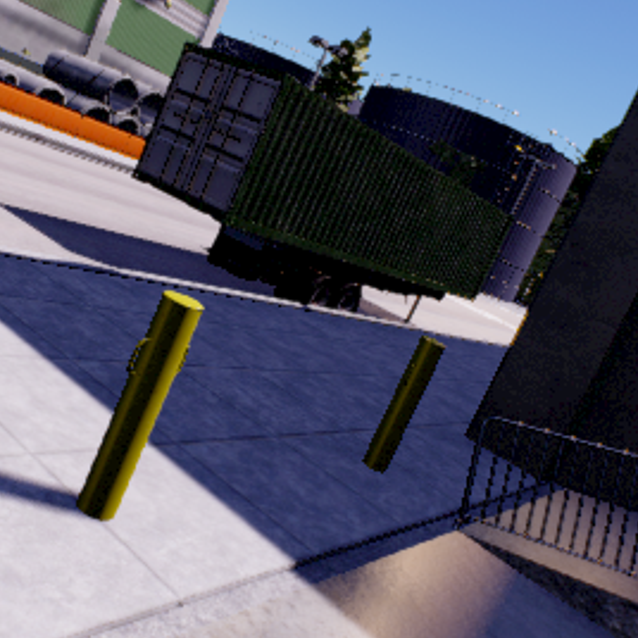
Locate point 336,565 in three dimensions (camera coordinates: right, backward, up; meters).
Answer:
(0.07, -4.67, -1.45)

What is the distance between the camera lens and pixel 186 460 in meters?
4.99

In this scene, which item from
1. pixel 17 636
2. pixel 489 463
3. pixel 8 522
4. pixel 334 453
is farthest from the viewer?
pixel 489 463

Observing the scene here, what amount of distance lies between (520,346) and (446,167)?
51960mm

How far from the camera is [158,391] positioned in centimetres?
370

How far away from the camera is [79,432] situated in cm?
464

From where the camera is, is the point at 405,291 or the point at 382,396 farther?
the point at 405,291

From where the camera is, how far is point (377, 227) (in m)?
15.2

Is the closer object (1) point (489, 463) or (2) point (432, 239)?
(1) point (489, 463)

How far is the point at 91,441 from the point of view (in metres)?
4.59

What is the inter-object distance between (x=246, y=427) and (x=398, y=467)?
5.21ft

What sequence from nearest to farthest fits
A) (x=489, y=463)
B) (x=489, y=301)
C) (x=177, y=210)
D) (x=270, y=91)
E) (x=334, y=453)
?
(x=334, y=453)
(x=489, y=463)
(x=270, y=91)
(x=177, y=210)
(x=489, y=301)

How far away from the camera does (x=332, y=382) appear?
9.00 meters

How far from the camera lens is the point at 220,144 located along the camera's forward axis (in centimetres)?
1165

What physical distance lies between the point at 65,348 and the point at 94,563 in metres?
2.85

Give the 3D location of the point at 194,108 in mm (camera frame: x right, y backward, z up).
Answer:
(-2067, -12015, 3436)

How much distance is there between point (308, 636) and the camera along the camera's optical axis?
380 centimetres

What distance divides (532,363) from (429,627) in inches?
199

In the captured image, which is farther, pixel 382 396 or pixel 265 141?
pixel 265 141

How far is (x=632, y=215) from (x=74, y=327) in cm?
601

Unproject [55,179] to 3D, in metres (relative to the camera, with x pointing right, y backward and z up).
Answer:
(-6.48, -17.82, 3.43)

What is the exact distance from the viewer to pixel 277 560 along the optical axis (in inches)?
169

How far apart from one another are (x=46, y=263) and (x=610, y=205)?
20.7 feet
